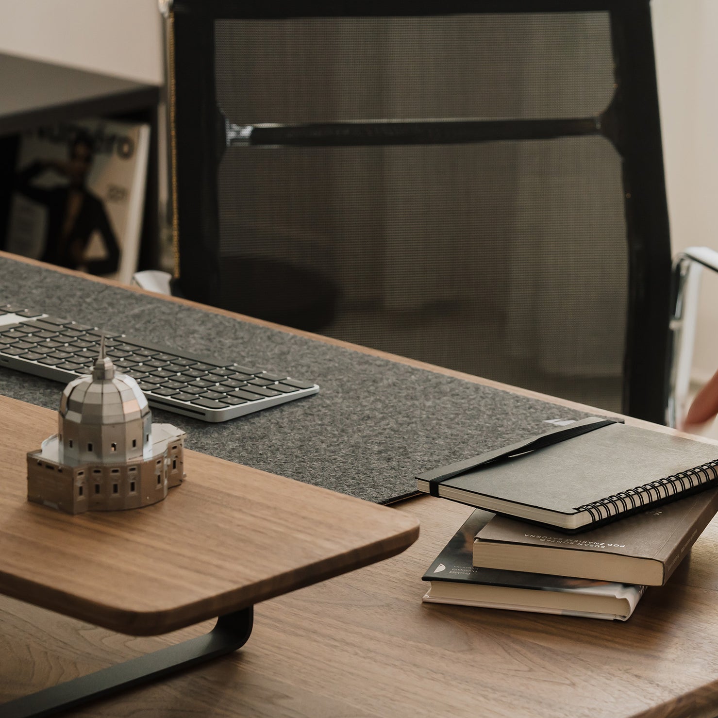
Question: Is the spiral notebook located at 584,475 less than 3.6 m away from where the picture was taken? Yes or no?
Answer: Yes.

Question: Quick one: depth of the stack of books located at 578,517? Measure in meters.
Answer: The distance between the lens and the stack of books located at 578,517 is 1.516 m.

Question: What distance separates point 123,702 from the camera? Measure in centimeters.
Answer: The camera sees point 123,702 at a depth of 138.4 cm.

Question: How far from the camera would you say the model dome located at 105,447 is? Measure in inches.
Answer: Along the camera's viewing axis, the model dome located at 105,447 is 54.6 in out.

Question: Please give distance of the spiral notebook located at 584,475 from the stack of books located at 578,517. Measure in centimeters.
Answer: Going straight from the spiral notebook located at 584,475 to the stack of books located at 578,517 covers 8.1 cm.

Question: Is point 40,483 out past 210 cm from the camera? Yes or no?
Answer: No.

